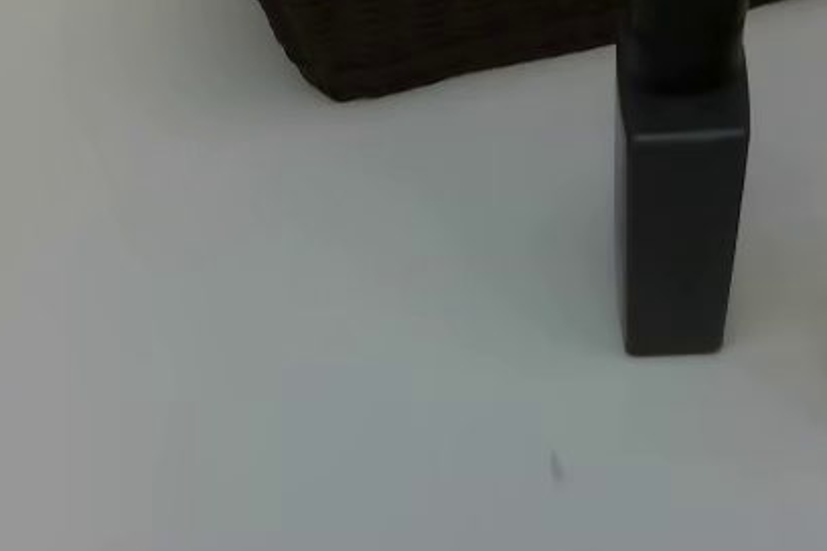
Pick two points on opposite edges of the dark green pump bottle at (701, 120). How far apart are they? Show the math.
Real span ~ 3.5 cm
Opposite edges: (621, 120), (748, 120)
Apparent span = 748 - 621 = 127 px
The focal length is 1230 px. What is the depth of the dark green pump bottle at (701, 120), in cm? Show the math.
Distance = focal length * real span / apparent span = 1230 * 3.5 / 127 = 33.9 cm
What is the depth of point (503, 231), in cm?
46.6
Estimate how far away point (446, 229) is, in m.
0.47
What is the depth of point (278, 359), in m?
0.44
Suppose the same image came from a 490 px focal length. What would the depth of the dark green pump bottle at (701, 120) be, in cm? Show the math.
Distance = focal length * real span / apparent span = 490 * 3.5 / 127 = 13.5 cm
